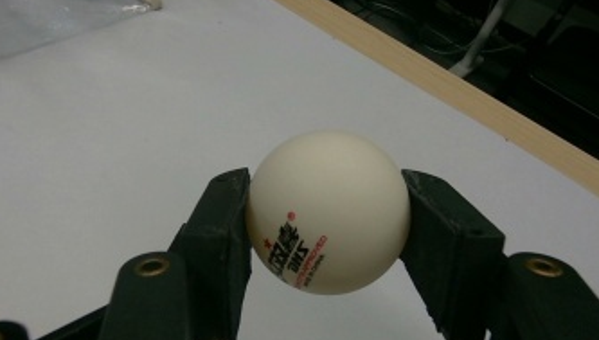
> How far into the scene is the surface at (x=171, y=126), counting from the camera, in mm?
Roughly 294 mm.
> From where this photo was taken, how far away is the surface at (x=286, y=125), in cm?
31.9 cm from the camera.
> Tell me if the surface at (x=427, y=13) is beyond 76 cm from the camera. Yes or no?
Yes
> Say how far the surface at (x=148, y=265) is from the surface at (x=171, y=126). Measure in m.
0.242 m or so.
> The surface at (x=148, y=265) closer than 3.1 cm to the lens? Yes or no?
No
